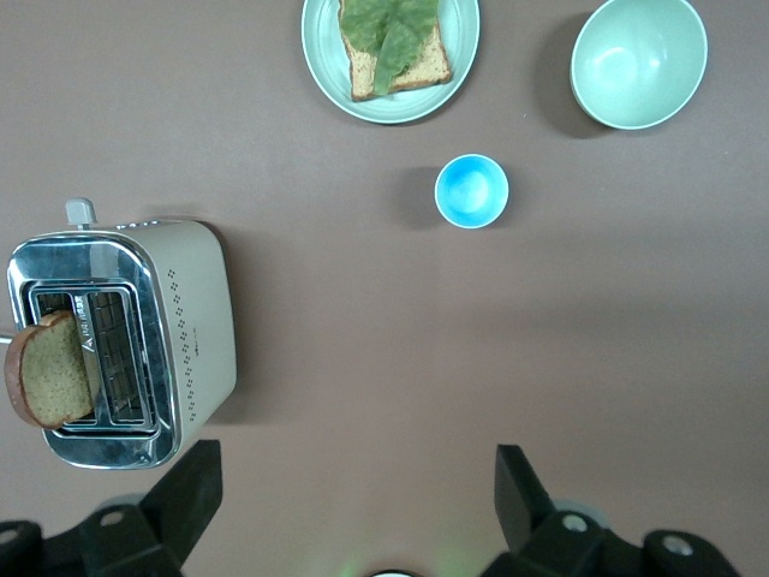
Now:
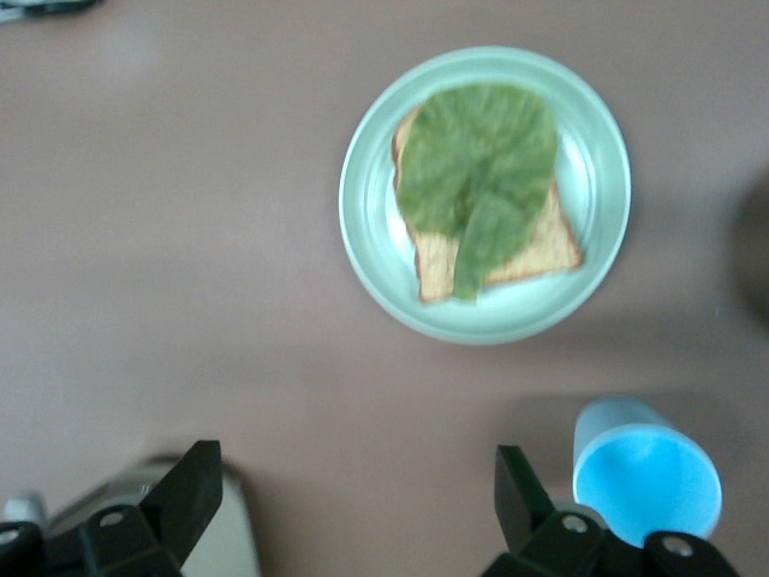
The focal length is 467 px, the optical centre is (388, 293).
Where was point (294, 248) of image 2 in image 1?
[266, 61]
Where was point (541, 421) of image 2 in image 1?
[423, 185]
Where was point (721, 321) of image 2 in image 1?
[527, 121]
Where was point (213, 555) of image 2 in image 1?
[206, 264]
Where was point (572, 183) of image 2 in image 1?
[448, 26]
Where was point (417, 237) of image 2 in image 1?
[351, 52]
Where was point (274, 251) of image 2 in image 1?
[250, 63]
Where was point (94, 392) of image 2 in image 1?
[99, 172]
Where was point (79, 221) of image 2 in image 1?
[89, 30]
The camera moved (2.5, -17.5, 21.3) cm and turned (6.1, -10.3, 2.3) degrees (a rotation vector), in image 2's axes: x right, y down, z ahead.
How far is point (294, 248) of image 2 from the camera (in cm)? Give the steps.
In image 1: (266, 61)
Lens distortion: small
Without the rotation = (266, 61) rotated by (-6.1, 10.3, -2.3) degrees = (348, 129)
Parallax in y = 129 - 248 = -119 px
Pixels from centre = 129 - 293 = -164 px
Depth = (focal length · move down - pixels from centre · move ahead) / parallax = (467 · (-17.5) - (-164) · 21.3) / (-119) = (-8172.5 - (-3493.2)) / (-119) = -4679.3 / (-119) = 39.3 cm
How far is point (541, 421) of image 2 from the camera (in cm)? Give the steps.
In image 1: (423, 185)
Lens distortion: small
Without the rotation = (423, 185) rotated by (-6.1, 10.3, -2.3) degrees = (505, 231)
Parallax in y = 231 - 421 = -190 px
Pixels from centre = 231 - 293 = -62 px
Depth = (focal length · move down - pixels from centre · move ahead) / parallax = (467 · (-17.5) - (-62) · 21.3) / (-190) = (-8172.5 - (-1320.6)) / (-190) = -6851.9 / (-190) = 36.1 cm
